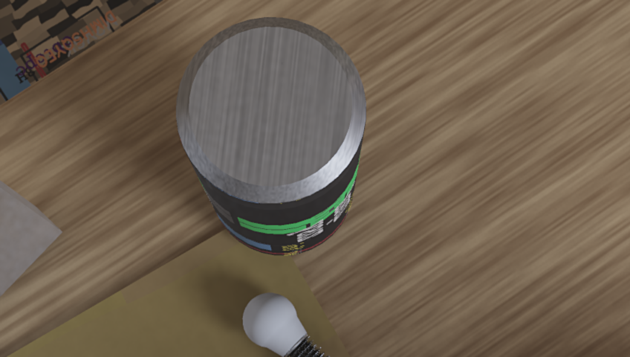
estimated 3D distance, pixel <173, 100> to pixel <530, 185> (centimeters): 13.8
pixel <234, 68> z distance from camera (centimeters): 37.5
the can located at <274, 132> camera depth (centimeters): 37.2
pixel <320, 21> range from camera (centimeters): 51.9
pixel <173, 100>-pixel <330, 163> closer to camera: pixel <330, 163>
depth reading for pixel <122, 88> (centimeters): 51.5
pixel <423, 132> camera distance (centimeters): 51.2
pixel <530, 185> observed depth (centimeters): 50.8
